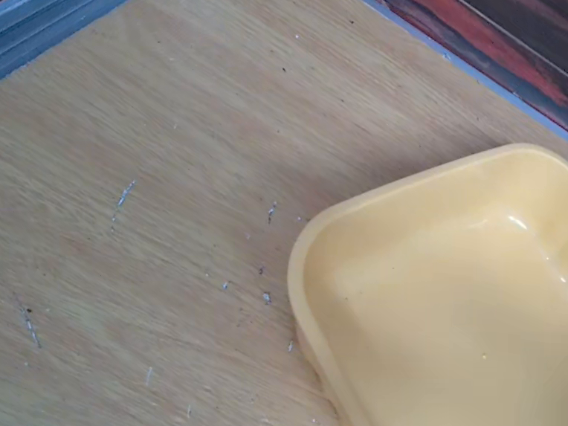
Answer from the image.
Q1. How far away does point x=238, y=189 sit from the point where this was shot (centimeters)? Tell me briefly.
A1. Looks like 37.5 cm.

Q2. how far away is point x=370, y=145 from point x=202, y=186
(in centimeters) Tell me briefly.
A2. Looks like 13.3 cm.

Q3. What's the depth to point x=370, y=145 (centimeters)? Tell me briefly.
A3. Close to 41.9 cm.

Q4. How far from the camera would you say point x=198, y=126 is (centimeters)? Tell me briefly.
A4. I'd say 39.9 cm.

